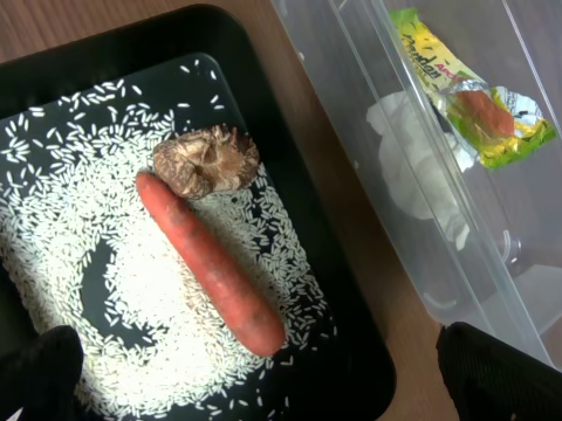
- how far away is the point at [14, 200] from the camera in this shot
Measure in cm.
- 20.7 centimeters
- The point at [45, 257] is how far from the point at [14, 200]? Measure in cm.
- 3.7 centimeters
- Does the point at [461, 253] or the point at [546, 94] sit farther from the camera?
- The point at [546, 94]
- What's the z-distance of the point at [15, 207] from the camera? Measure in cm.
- 20.7 centimeters
